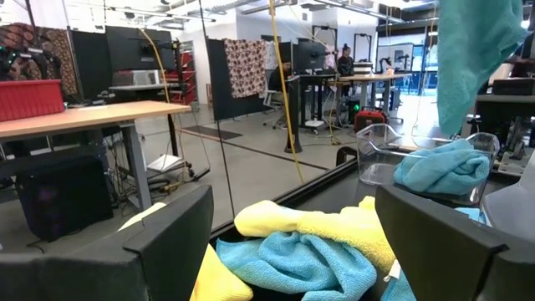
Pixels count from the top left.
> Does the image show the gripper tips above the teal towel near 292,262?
yes
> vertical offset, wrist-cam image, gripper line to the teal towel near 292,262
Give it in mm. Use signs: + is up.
-169
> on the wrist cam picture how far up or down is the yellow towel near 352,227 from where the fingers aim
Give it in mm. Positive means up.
-137
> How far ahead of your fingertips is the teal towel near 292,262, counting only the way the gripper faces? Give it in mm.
153
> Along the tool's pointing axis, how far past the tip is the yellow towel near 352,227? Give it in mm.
177
